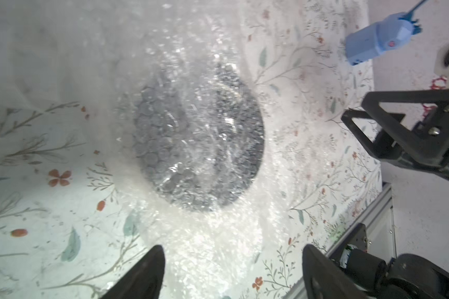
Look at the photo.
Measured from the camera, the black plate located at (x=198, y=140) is 0.189 m away.
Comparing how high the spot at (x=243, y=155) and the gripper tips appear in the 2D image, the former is higher.
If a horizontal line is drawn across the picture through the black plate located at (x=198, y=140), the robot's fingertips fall below it.
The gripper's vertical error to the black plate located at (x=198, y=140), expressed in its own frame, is 0.016 m up.
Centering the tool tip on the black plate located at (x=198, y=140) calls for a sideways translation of 0.043 m left.
